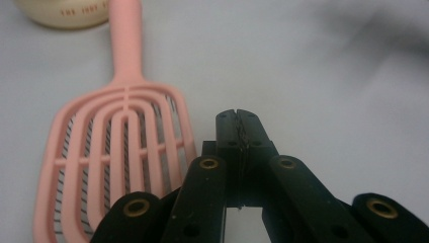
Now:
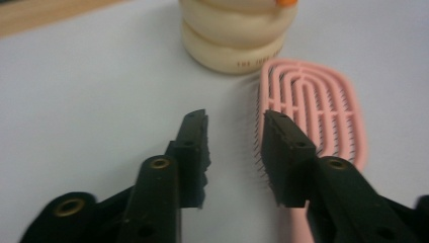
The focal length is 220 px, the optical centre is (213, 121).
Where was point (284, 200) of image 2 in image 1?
on the gripper
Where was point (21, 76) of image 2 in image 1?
out of view
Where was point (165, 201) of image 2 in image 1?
on the gripper
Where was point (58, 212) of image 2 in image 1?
on the gripper
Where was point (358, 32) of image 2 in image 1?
out of view
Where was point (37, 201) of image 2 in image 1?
out of view
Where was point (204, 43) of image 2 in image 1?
out of view
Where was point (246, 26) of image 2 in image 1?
out of view
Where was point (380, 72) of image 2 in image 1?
[222, 11]
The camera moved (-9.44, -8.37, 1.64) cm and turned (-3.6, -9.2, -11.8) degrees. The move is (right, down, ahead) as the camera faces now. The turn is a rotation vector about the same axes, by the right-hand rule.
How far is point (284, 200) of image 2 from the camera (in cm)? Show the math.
In image 1: it moves with the camera, so can't triangulate
Depth by eye ≈ 8.2 cm
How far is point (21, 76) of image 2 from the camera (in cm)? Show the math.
In image 1: out of view, so can't triangulate
Depth by eye ≈ 19.2 cm
